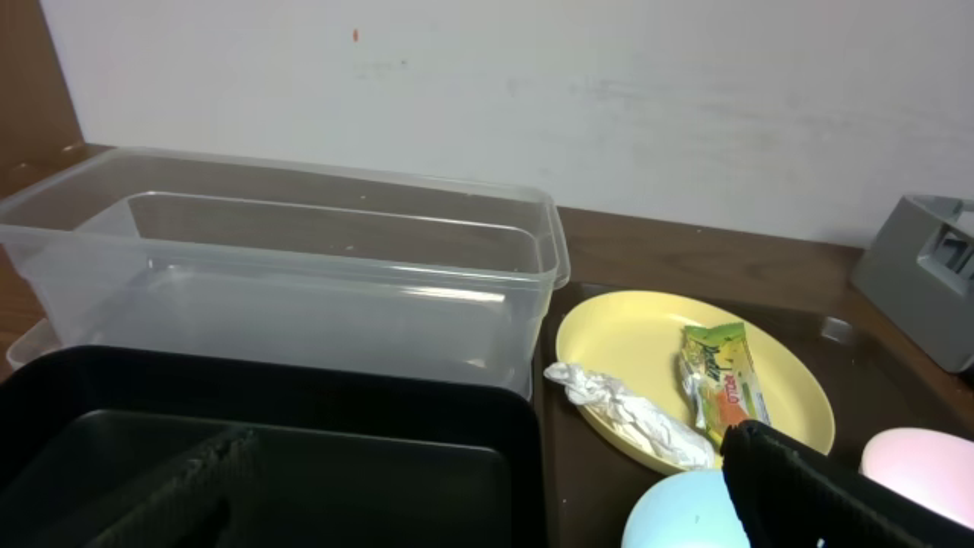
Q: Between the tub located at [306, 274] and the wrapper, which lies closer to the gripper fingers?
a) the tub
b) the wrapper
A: a
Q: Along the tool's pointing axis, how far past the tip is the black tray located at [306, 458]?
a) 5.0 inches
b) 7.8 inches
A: a
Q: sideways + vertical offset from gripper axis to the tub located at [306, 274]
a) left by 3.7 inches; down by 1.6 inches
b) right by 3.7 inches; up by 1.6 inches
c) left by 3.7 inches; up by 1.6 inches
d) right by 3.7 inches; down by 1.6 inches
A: a
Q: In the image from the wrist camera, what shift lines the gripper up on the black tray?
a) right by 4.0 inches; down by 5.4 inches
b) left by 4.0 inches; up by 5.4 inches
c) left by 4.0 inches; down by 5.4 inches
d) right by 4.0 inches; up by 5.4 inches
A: c
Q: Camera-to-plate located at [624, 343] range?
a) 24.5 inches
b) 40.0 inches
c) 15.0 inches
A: c
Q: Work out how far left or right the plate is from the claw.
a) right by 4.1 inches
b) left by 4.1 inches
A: a
